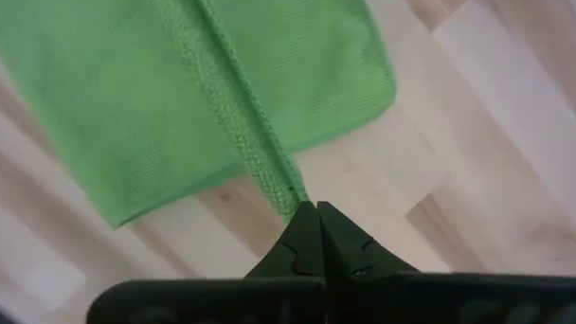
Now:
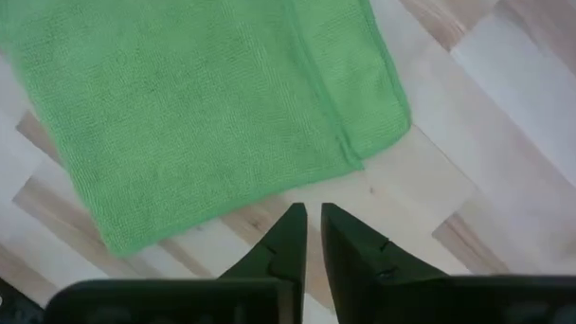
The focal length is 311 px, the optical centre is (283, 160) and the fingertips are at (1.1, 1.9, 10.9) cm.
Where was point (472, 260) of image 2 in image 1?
[441, 243]
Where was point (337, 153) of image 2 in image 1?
[317, 123]
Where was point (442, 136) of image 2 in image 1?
[422, 116]
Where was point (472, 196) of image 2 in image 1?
[445, 179]
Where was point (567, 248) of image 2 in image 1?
[529, 236]
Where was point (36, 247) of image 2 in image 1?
out of view
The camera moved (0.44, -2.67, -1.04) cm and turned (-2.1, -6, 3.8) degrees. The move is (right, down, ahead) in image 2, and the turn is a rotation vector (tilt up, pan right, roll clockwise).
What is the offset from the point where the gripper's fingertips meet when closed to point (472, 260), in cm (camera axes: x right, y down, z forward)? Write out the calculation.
Match in image 1: (441, 243)
Lens distortion: small
Corrected for the turn = (441, 243) rotated by (2.1, 6, -3.8) degrees = (488, 223)
Parallax in y = 223 - 260 = -37 px
Pixels from centre = 223 - 160 = 63 px
Depth = (focal length · move down - pixels from centre · move ahead) / parallax = (311 · (-2.67) - 63 · (-1.04)) / (-37) = (-830.37 - (-65.52)) / (-37) = -764.85 / (-37) = 20.7 cm
Right of the camera ≈ 12.8 cm
Down from the camera ≈ 6.7 cm
From the fingertips = (right, down, depth) - fingertips = (12.8, 6.7, 20.7) - (1.1, 1.9, 10.9) = (11.7, 4.8, 9.8) cm
Between the fingers? no
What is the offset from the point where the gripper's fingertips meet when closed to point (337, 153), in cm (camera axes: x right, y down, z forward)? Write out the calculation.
Match in image 1: (317, 123)
Lens distortion: small
Corrected for the turn = (317, 123) rotated by (2.1, 6, -3.8) degrees = (348, 107)
Parallax in y = 107 - 153 = -46 px
Pixels from centre = 107 - 160 = -53 px
Depth = (focal length · move down - pixels from centre · move ahead) / parallax = (311 · (-2.67) - (-53) · (-1.04)) / (-46) = (-830.37 - 55.12) / (-46) = -885.49 / (-46) = 19.2 cm
Right of the camera = (x - centre x) · depth / focal length = (337 - 283) · 19.2 / 311 = 3.3 cm
Down from the camera = (y - centre y) · depth / focal length = (153 - 160) · 19.2 / 311 = -0.4 cm
From the fingertips = (right, down, depth) - fingertips = (3.3, -0.4, 19.2) - (1.1, 1.9, 10.9) = (2.2, -2.3, 8.3) cm
Between the fingers? no
